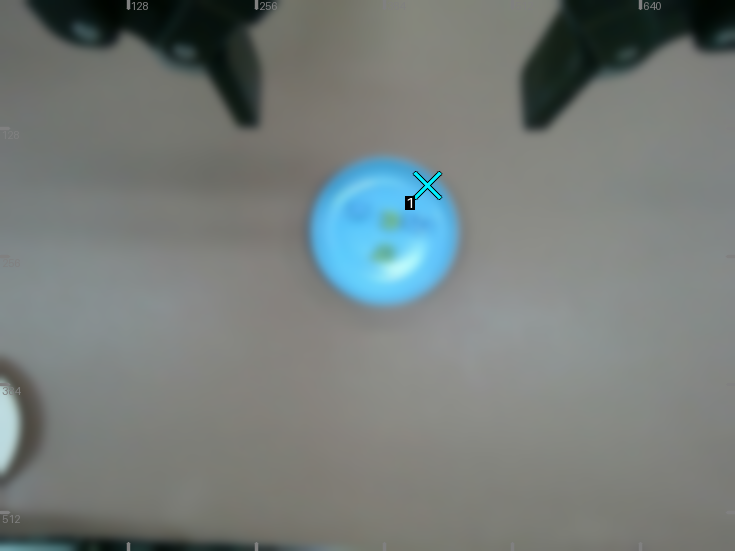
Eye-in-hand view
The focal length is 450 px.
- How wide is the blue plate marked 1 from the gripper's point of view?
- The estimated width of the blue plate marked 1 is 201mm.
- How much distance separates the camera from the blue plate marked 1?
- Relative to the camera, the blue plate marked 1 sits at a depth of 619mm.
